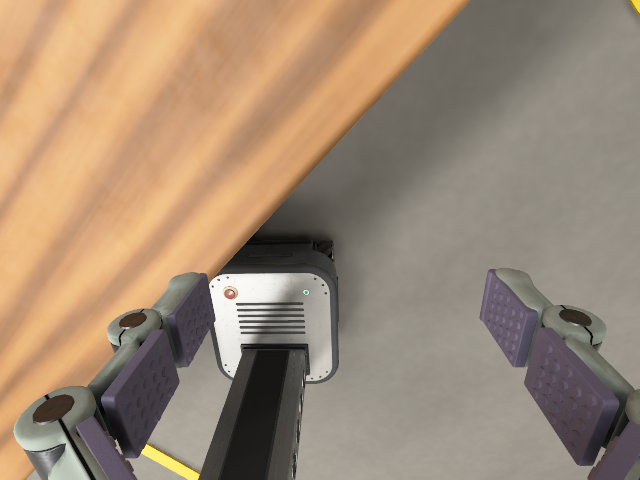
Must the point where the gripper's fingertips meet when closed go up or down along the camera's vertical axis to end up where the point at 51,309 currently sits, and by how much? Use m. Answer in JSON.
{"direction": "down", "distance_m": 0.045}

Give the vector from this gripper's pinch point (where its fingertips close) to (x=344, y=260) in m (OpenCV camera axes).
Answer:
(0.080, 0.054, 1.135)

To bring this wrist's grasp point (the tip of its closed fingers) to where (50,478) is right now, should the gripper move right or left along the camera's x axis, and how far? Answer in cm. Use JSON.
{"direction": "left", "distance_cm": 6.7}

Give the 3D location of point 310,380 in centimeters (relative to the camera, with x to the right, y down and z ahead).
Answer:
(-3.2, 47.9, 118.8)

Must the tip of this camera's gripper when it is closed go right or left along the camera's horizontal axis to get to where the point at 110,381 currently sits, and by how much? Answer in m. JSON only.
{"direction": "left", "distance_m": 0.064}

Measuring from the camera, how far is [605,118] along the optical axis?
1.039 metres

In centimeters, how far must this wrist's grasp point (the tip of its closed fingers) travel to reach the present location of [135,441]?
8.1

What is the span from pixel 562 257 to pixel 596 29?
70.2cm

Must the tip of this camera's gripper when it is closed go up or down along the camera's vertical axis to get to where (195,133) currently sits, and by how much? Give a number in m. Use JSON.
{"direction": "up", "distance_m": 0.100}

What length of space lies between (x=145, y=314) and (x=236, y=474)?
82.4 cm

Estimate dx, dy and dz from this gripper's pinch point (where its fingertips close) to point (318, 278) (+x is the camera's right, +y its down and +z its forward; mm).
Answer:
(-14, 92, 884)

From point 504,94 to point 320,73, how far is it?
3.300 feet

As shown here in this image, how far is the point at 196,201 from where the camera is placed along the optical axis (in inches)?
11.00

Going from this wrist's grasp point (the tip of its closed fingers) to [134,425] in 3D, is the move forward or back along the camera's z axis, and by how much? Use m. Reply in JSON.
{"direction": "back", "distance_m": 0.050}

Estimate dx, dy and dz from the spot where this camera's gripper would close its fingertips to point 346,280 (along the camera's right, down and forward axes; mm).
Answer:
(90, 131, 1169)

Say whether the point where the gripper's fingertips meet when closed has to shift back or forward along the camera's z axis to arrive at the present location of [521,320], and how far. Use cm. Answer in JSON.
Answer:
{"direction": "back", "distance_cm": 3.0}

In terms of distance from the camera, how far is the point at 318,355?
3.744 feet

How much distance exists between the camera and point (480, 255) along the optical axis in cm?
124.0

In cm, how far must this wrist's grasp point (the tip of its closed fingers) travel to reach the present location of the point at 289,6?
19.2

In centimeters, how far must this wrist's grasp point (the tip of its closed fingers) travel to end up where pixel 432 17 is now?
19.3
